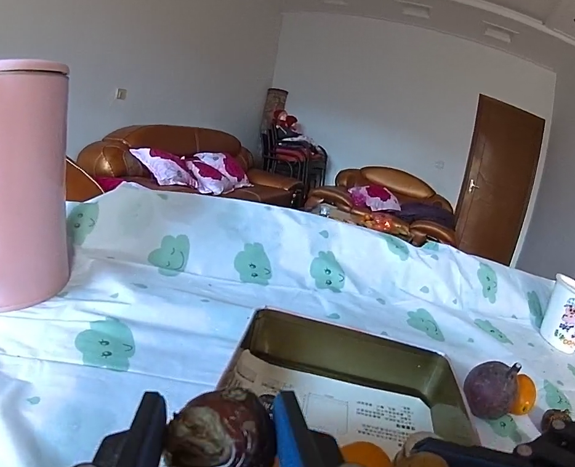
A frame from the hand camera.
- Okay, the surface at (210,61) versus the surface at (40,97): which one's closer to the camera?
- The surface at (40,97)
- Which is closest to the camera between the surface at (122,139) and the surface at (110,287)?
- The surface at (110,287)
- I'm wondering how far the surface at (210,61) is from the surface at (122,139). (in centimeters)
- ~152 cm
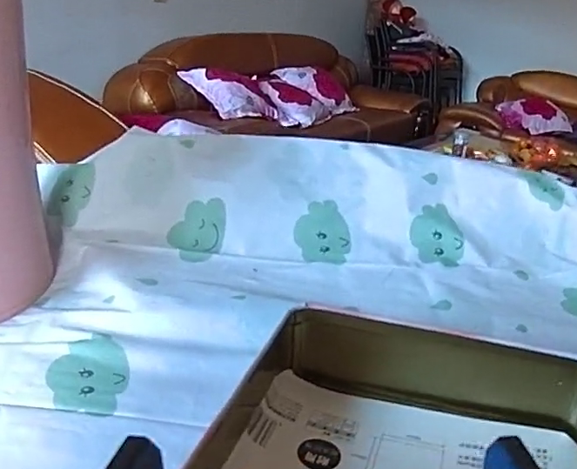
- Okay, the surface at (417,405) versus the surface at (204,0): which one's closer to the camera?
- The surface at (417,405)
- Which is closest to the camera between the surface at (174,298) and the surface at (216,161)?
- The surface at (174,298)
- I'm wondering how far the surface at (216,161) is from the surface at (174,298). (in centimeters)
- ~16 cm
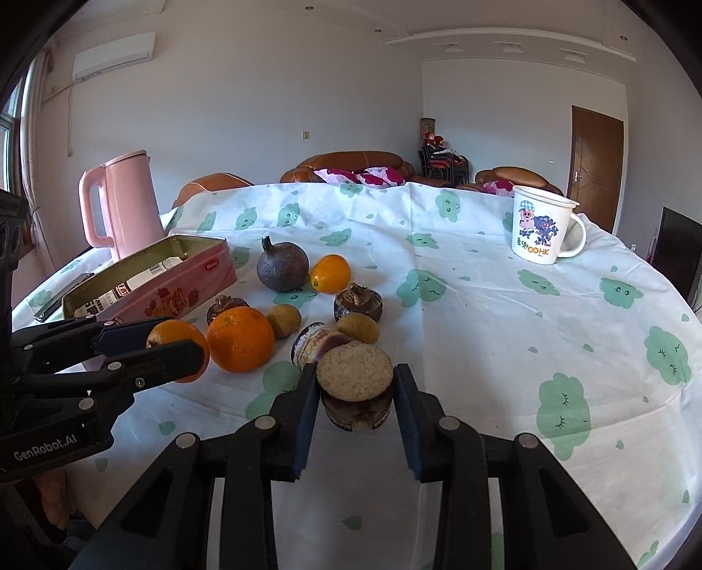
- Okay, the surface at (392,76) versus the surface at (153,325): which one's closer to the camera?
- The surface at (153,325)
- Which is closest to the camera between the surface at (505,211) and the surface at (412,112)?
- The surface at (505,211)
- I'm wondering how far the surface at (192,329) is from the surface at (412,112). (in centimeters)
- ~485 cm
